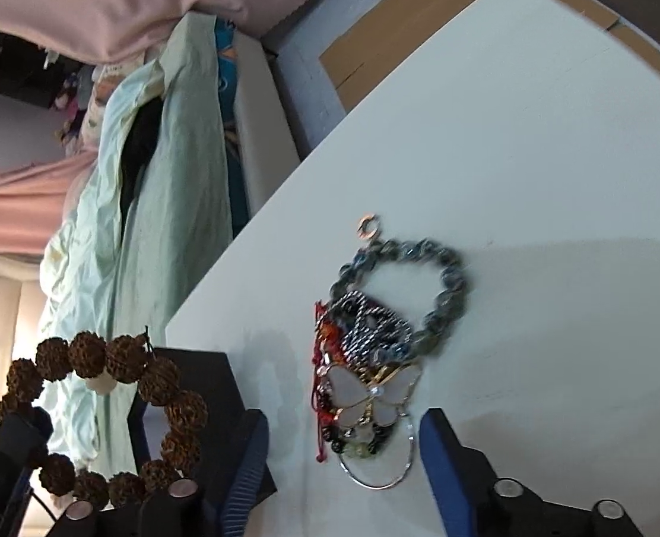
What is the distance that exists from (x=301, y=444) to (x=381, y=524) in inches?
2.62

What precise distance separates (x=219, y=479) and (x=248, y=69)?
118.5cm

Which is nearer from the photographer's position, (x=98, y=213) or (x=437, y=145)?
(x=437, y=145)

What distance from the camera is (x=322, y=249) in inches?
8.06

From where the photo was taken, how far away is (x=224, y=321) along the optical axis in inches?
10.87

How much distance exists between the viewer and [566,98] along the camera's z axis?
0.370ft

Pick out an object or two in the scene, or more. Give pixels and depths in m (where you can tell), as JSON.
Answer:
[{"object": "white butterfly", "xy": [373, 395], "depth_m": 0.143}, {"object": "copper-coloured ring", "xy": [368, 226]}, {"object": "thin wire hoop", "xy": [394, 475]}, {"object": "twisted silver chain", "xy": [370, 327]}, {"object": "grey bead bracelet", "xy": [430, 279]}, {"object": "white table", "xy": [602, 166], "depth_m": 0.100}]

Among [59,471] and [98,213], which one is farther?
[98,213]

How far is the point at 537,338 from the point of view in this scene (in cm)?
11.0

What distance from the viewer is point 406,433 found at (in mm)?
141

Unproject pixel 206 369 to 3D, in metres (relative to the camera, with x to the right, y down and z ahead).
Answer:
(-0.088, 0.069, 0.240)

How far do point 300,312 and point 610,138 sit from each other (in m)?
0.178

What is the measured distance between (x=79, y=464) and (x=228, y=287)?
1221 millimetres

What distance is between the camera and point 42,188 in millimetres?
1502

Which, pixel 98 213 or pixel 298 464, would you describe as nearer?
pixel 298 464

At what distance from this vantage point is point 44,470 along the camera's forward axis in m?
0.100

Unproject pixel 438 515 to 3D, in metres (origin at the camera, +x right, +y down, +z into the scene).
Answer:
(0.044, 0.099, 0.119)

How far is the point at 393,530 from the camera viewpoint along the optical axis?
0.431ft
